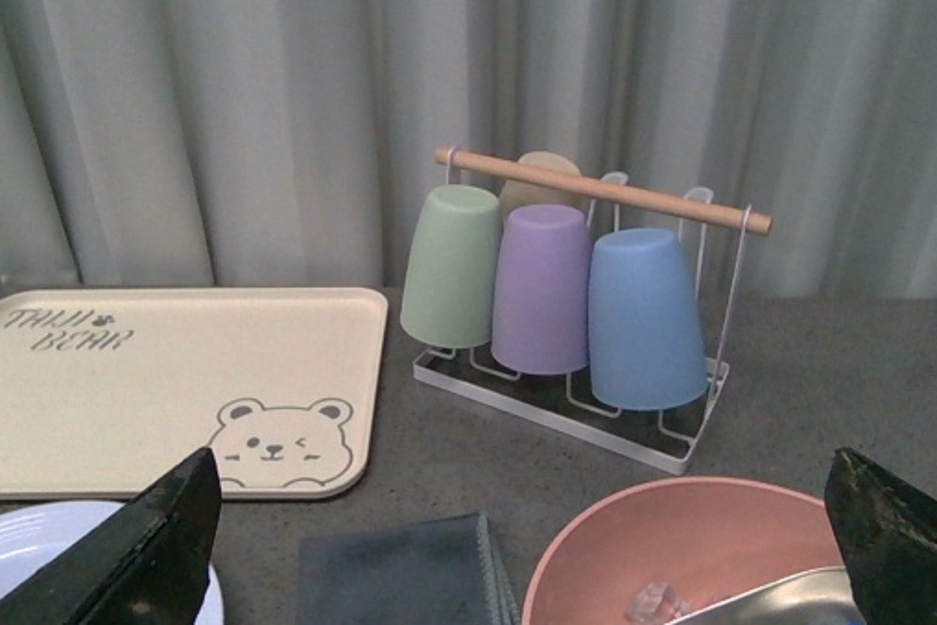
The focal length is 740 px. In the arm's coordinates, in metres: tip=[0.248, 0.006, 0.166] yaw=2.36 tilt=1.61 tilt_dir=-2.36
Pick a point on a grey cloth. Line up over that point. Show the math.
Grey cloth: pixel (408, 620)
Spot straight below the gripper: below the picture
Offset right in the picture ≈ -0.038 m
Offset up in the picture ≈ 0.199 m
Picture right, in the arm's axes = (cos(yaw), sin(yaw)) = (cos(2.36), sin(2.36)) = (-0.710, 0.704)
Picture up, in the arm's axes = (-sin(yaw), cos(yaw)) = (-0.704, -0.710)
Move = offset right × picture right + offset up × picture up = -0.038 × (-0.710, 0.704) + 0.199 × (-0.704, -0.710) = (-0.113, -0.168) m
New position = tip + move = (0.248, 0.006) + (-0.113, -0.168) = (0.135, -0.162) m
Length of the move = √((-0.113)² + (-0.168)²) = 0.202 m
Lined up to begin with (within 0.02 m)? 0.202 ≥ 0.02, so no
